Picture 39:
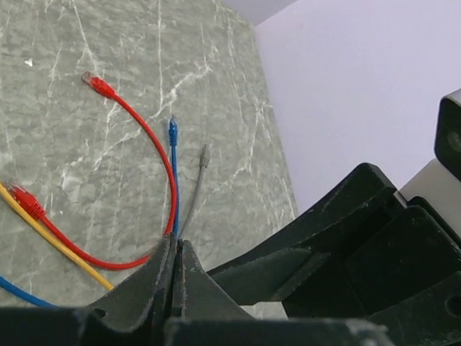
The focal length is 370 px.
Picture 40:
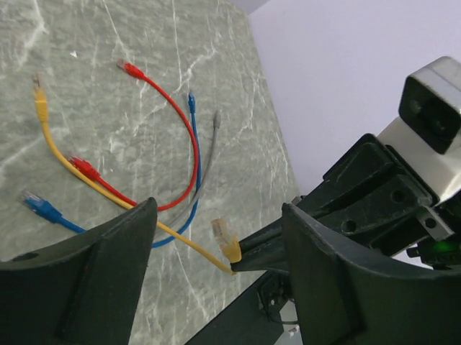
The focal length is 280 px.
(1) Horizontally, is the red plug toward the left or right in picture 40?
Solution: left
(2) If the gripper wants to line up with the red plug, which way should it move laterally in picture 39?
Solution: left
